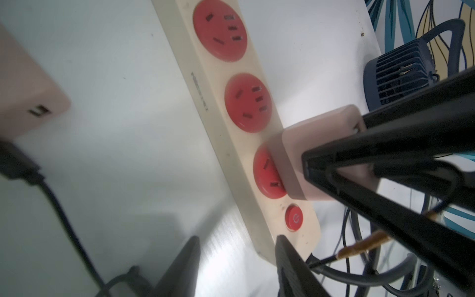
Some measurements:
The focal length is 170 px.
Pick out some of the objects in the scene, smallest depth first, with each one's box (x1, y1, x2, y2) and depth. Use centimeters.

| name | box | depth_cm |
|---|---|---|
| white power strip | [152, 0, 321, 264] | 10.1 |
| dark blue fan | [363, 19, 465, 111] | 24.4 |

